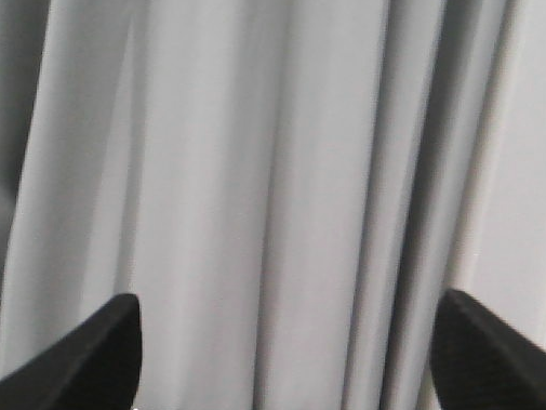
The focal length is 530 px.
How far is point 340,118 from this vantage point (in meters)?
0.613

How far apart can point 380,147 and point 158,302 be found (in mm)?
326

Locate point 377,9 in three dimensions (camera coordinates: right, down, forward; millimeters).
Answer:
(117, -218, 580)

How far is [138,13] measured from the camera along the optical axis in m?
0.602

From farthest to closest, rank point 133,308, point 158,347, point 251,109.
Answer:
point 158,347 → point 251,109 → point 133,308

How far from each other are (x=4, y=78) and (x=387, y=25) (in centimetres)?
41.7

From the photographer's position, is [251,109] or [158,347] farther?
[158,347]

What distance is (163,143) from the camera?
0.629 meters

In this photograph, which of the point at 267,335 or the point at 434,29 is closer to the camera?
the point at 434,29

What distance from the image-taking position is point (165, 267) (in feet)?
2.117

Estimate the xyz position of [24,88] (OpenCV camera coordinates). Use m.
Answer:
(-0.263, -0.124, 0.574)

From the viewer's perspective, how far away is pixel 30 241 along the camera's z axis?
58.3 centimetres

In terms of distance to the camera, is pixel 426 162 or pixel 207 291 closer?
pixel 207 291

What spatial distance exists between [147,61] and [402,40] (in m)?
0.298

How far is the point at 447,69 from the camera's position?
637 millimetres

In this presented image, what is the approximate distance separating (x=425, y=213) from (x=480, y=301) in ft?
0.429

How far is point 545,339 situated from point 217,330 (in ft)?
1.362

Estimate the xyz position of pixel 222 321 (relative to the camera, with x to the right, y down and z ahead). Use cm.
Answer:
(-5.9, 13.6, 63.0)

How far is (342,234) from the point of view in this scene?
631 millimetres

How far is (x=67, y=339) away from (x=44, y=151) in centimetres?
52.2

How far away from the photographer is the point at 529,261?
66.2 centimetres

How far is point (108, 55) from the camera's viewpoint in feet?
1.935

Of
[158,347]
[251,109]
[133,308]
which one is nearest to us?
[133,308]
